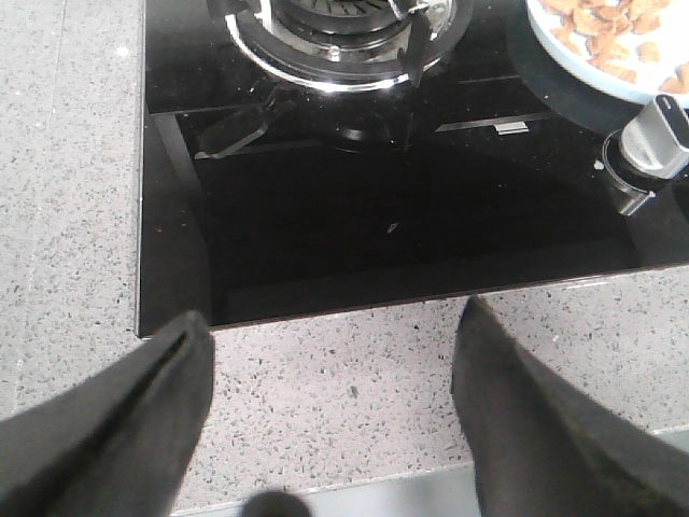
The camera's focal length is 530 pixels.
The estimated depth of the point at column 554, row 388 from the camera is eight centimetres.
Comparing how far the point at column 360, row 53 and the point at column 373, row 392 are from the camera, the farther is the point at column 360, row 53.
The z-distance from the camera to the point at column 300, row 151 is thirty-four centimetres.
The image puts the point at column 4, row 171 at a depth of thirty-three centimetres.
